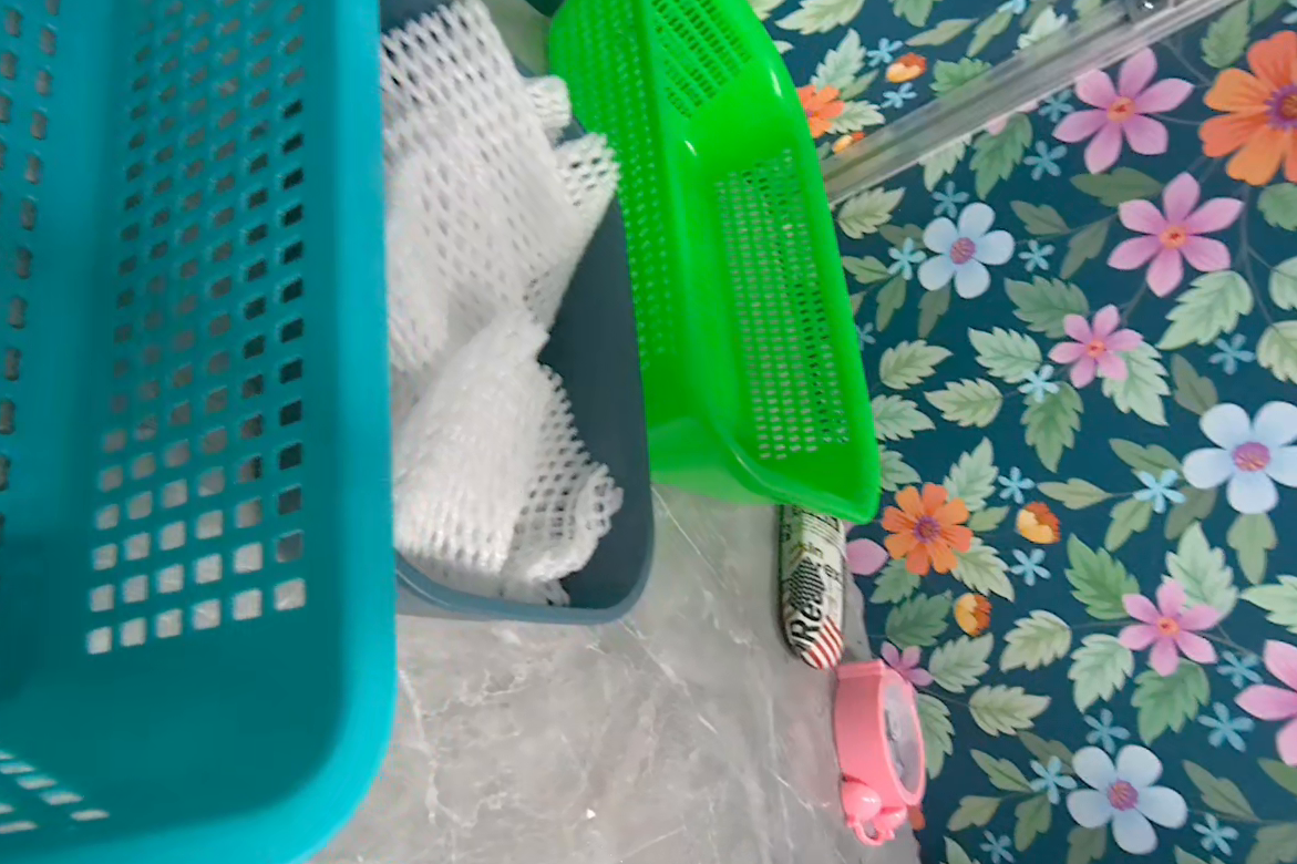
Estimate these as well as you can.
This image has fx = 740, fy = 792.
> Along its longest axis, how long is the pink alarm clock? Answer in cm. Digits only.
14.3
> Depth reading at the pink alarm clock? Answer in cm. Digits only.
61.5
